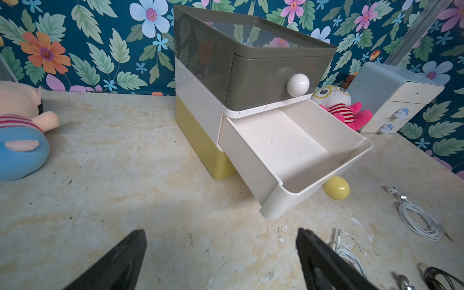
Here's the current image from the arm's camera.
The sideways correction needed to align the end effector with the yellow knob at x=336, y=186 is 13.3 cm to the right.
